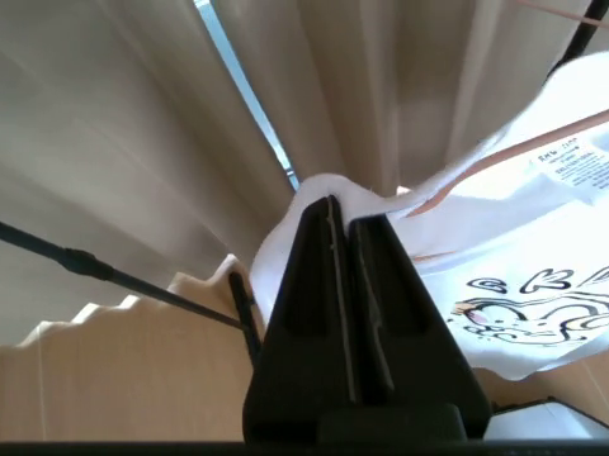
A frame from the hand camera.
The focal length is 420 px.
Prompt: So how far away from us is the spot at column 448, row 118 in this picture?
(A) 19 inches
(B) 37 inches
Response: B

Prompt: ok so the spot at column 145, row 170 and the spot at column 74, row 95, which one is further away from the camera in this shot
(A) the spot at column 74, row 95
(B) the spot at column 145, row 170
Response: B

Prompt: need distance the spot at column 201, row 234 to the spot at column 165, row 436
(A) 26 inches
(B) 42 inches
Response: A

